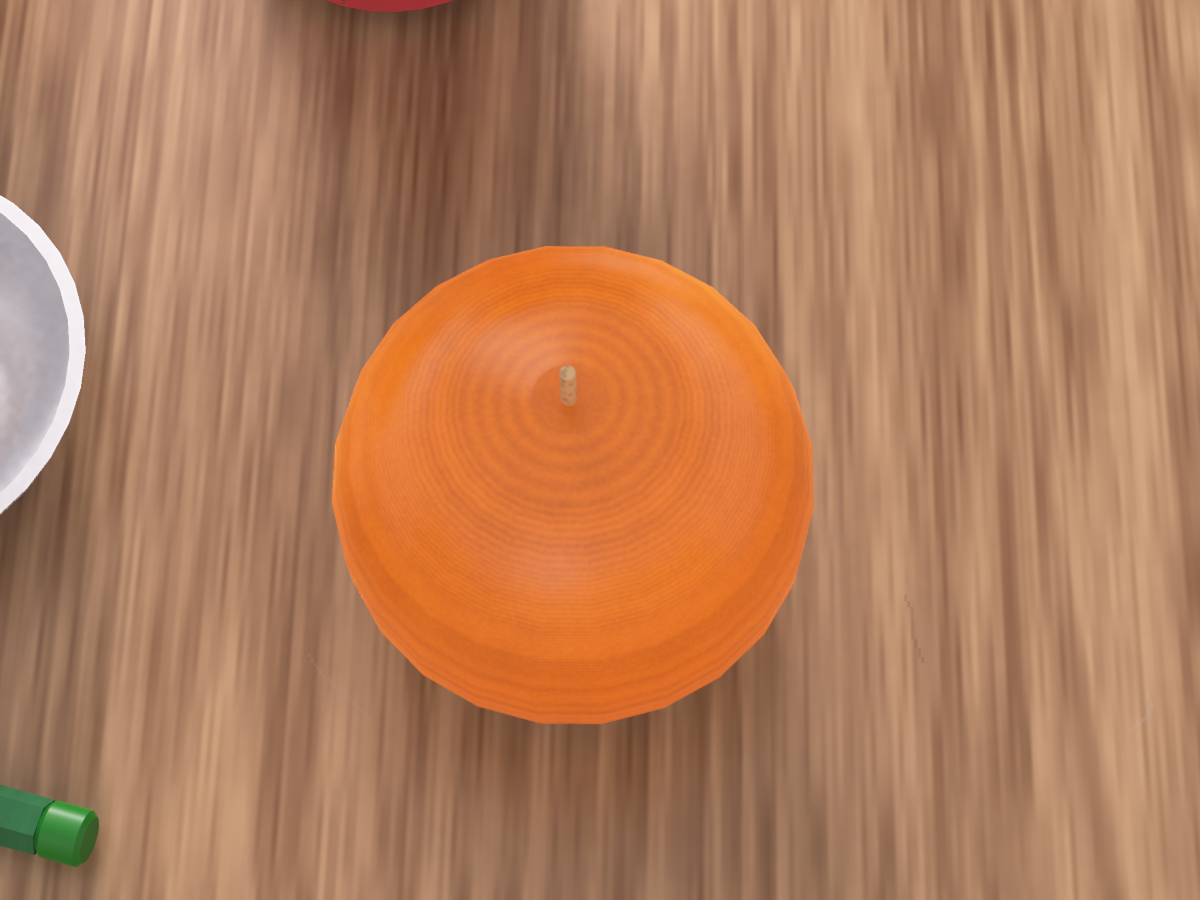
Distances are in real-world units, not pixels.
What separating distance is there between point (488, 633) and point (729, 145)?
0.473 ft

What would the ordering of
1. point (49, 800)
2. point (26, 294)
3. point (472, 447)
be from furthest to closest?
point (26, 294)
point (49, 800)
point (472, 447)

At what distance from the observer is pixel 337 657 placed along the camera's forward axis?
42.1 centimetres

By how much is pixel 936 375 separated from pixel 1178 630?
0.068m

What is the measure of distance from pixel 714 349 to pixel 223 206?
13.6cm

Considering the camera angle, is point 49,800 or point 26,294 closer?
point 49,800

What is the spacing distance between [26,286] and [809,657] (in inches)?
6.65

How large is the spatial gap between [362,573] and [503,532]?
0.034m

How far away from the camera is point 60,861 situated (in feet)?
1.316

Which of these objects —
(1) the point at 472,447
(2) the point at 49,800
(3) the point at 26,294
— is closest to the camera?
(1) the point at 472,447

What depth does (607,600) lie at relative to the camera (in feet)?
1.166

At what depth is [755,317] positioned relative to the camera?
17.59 inches

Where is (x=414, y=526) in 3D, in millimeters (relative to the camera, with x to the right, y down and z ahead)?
(-30, 12, 360)

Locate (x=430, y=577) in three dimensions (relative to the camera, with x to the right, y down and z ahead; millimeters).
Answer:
(-27, 21, 360)

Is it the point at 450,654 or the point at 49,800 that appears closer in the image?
the point at 450,654

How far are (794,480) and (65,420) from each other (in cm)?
14.0

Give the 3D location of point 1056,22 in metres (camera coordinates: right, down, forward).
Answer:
(0.097, -0.090, 0.472)

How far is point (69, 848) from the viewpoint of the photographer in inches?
15.69

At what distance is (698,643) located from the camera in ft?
1.202

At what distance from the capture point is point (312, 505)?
0.433 metres

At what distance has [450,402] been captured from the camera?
0.360m

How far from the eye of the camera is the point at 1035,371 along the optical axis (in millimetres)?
442

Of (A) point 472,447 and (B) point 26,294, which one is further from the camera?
(B) point 26,294
